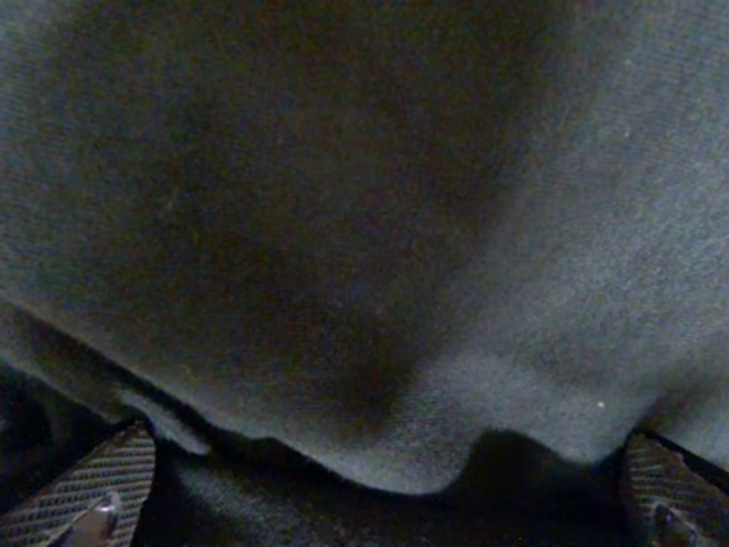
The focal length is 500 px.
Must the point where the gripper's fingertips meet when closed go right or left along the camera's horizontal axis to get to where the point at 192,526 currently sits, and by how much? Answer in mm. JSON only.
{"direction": "left", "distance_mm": 38}

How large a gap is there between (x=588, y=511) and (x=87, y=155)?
0.11 m

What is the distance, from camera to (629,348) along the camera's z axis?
83 millimetres

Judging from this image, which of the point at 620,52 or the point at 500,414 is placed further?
the point at 500,414

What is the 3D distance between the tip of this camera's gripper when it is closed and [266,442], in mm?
24

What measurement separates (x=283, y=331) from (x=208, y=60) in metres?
0.04

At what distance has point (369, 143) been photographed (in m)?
0.07

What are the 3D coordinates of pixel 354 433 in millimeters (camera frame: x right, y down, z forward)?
(-2, 31, 95)

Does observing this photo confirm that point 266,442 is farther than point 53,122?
Yes

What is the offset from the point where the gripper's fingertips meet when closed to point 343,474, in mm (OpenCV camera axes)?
(-8, 7, 5)

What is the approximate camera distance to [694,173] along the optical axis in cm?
6.8

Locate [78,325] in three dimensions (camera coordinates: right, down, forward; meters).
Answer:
(-0.051, 0.009, 0.091)

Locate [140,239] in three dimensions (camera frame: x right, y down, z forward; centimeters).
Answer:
(-3.7, -0.6, 8.4)

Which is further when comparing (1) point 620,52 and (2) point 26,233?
(2) point 26,233

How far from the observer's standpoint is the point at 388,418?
0.308 ft

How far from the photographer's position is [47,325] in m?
0.09

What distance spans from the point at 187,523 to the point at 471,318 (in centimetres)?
6.8

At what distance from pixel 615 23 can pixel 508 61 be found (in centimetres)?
1.4

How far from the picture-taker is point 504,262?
78mm

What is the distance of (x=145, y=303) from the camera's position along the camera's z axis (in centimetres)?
8.9

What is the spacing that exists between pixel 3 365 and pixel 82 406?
0.02m

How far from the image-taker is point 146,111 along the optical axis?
7.4 cm

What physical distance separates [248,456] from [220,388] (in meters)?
0.02

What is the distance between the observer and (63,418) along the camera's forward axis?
102mm
